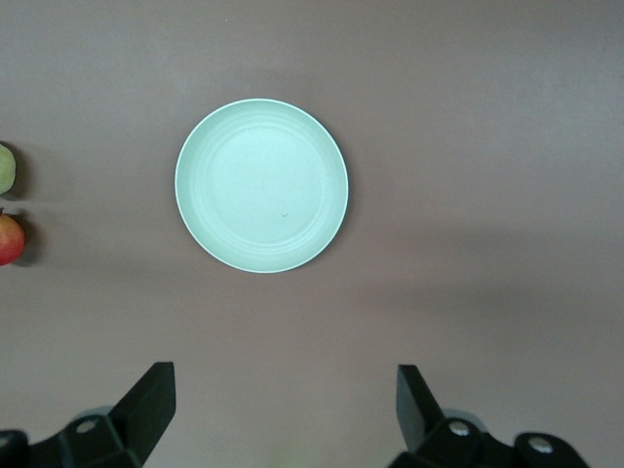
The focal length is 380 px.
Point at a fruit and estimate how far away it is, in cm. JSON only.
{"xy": [7, 161], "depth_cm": 49.8}
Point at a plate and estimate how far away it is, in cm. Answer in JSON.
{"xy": [263, 182], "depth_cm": 50.7}
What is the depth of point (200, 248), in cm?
54.0
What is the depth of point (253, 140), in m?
0.495
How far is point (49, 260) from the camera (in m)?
0.555
